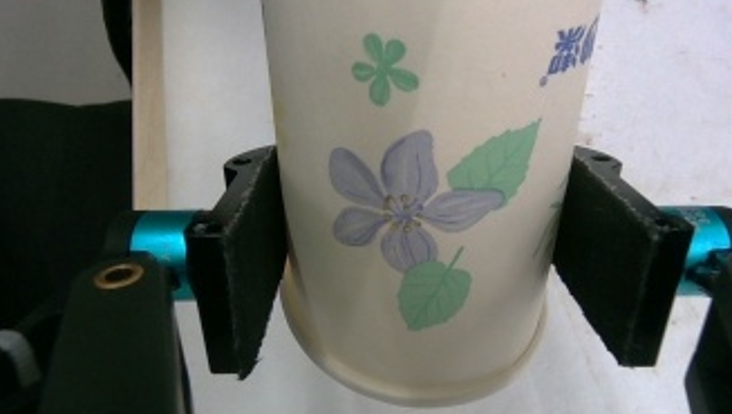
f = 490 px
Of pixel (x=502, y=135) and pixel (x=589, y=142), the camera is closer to pixel (x=502, y=135).
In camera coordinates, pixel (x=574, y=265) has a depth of 9.7 cm.
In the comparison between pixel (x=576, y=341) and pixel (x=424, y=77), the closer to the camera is pixel (x=424, y=77).
